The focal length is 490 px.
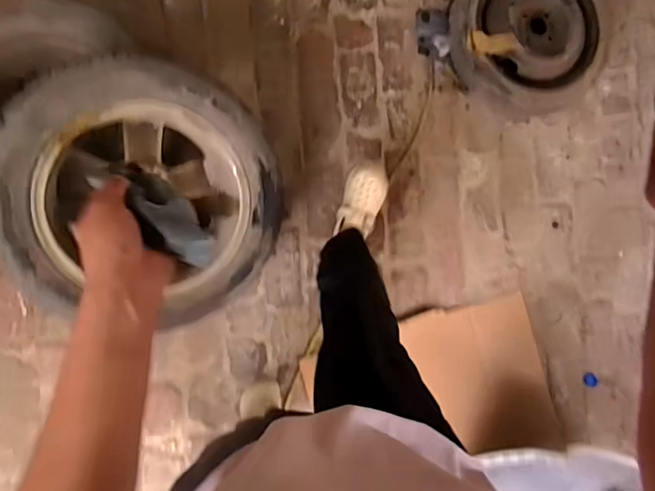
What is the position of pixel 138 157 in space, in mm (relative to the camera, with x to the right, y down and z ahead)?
(-429, -201, 1158)

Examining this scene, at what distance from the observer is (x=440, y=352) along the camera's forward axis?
139.8cm

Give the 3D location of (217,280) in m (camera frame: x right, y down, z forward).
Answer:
(-0.253, 0.083, 1.162)

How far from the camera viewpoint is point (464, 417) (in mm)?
1420

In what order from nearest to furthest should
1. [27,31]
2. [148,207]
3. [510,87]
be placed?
[148,207], [27,31], [510,87]

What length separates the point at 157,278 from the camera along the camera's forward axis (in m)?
0.410

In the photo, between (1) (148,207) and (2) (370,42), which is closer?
(1) (148,207)

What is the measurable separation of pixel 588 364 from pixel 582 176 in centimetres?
57.1

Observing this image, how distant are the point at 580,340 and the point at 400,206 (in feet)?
2.279

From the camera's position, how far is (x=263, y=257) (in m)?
1.201

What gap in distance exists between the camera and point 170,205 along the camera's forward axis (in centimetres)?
42.5

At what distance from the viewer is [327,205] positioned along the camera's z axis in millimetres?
1377

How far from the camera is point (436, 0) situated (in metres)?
1.391

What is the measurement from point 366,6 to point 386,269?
0.739 metres

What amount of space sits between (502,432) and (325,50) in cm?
121.9

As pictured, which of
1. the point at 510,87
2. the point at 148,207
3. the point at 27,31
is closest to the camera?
the point at 148,207

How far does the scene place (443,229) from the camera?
1.415 m

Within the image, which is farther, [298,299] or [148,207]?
[298,299]

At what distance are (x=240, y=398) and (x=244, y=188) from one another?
0.574 m

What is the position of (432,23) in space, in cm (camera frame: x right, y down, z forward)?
(30.1, -62.9, 139.6)

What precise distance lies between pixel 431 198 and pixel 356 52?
45.7cm

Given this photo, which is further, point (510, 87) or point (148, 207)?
point (510, 87)

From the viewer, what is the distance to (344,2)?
53.11 inches
